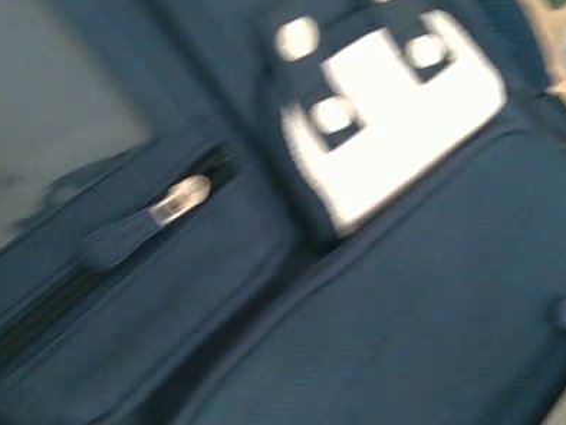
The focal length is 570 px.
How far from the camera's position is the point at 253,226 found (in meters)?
0.209

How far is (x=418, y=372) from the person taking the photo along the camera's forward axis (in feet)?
0.674

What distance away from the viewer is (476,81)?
257mm

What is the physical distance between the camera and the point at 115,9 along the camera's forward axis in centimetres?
21.0

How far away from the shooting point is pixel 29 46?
19.7 cm

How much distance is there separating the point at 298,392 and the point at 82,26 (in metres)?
0.146

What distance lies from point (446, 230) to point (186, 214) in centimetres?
10.3

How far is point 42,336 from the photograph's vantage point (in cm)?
17.5

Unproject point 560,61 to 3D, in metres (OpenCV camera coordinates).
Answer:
(0.206, -0.112, 0.416)

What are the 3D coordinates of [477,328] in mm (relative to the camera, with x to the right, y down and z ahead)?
(79, 47, 221)

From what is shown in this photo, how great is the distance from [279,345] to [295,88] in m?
0.101

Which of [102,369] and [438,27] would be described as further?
[438,27]

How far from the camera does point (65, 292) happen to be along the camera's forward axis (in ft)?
0.591

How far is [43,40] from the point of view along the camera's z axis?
19.8 centimetres

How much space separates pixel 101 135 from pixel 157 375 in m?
0.083

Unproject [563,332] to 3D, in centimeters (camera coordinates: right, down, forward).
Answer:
(12.5, 5.3, 23.9)

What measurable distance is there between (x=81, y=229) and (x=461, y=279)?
14.4cm

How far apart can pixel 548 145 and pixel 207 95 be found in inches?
6.37

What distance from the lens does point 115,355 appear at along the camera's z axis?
0.591 ft
